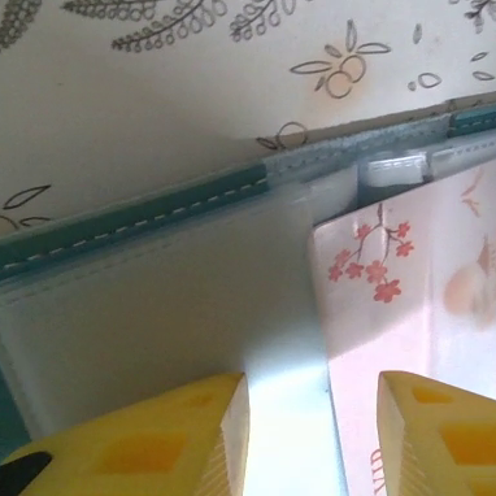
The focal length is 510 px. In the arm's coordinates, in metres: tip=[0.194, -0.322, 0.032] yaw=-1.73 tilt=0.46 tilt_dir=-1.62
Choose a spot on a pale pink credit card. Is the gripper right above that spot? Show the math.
Pale pink credit card: at (430, 273)
Where the gripper would land: (298, 370)
Error right in the image ≈ 0.032 m
Error up in the image ≈ 0.013 m
Image right, in the arm's axes = (cos(yaw), sin(yaw)) = (cos(-1.73), sin(-1.73)) = (-0.159, -0.987)
Image up, in the arm's axes = (-sin(yaw), cos(yaw)) = (0.987, -0.159)
Move = error right · image right + error up · image up = 0.032 · (-0.159, -0.987) + 0.013 · (0.987, -0.159) = (0.008, -0.034) m
New position = tip + move = (0.194, -0.322) + (0.008, -0.034) = (0.202, -0.356) m
Distance to move = √(0.008² + (-0.034)²) = 0.035 m
Lined up (within 0.02 m)? 0.035 ≥ 0.02, so no
